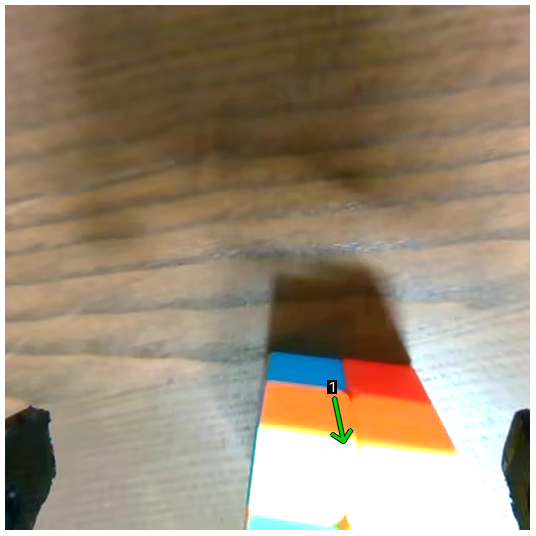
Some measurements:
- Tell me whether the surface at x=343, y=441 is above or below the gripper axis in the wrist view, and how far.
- Down 15 mm
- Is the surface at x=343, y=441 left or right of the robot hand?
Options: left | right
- right
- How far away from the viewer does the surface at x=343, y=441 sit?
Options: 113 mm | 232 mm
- 113 mm
